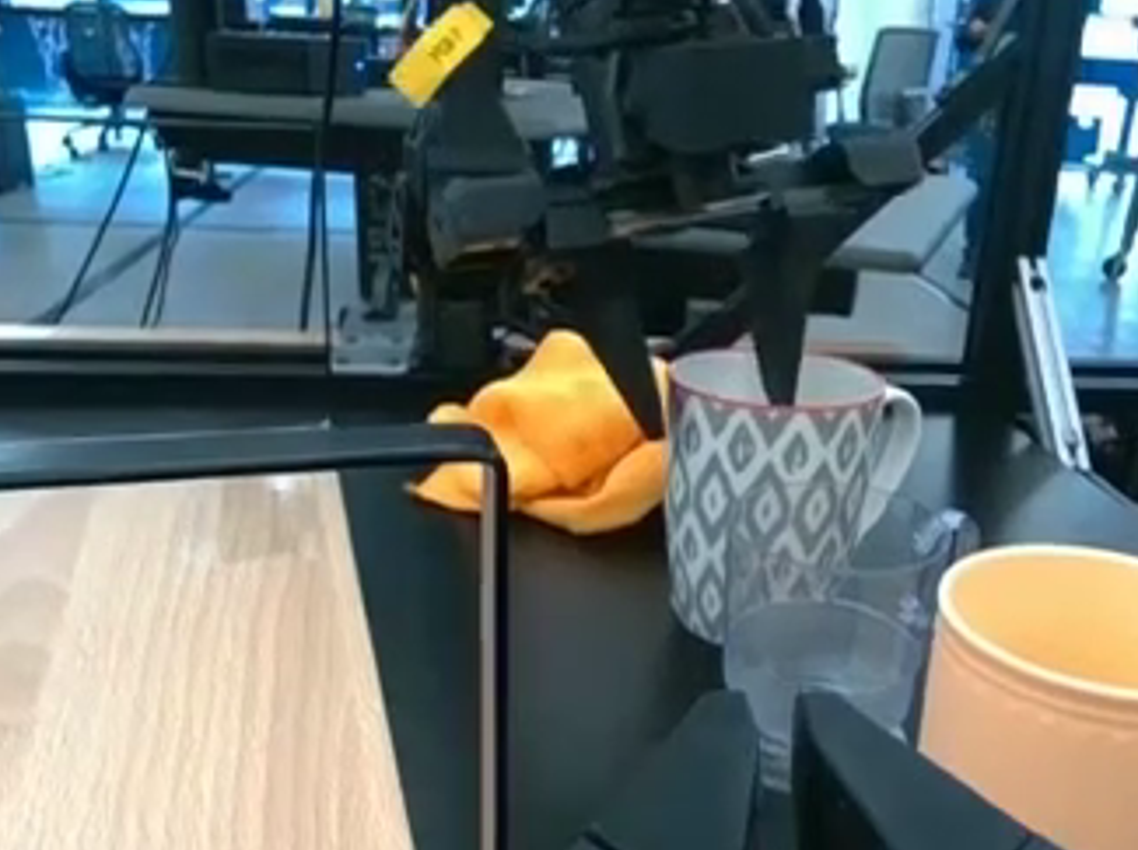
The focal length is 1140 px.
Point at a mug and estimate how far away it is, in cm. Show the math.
Location: (814, 452)
Endpoints: (670, 495), (884, 500)
Apparent span = √((884 − 670)² + (500 − 495)²) = 214 px
Physical span ≈ 8.2 cm
Distance from the camera = focal length × physical span ÷ apparent span = 1140 × 8.2 ÷ 214 = 43.7 cm
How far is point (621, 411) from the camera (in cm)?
55.8
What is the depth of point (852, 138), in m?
0.418
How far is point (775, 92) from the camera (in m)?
0.368
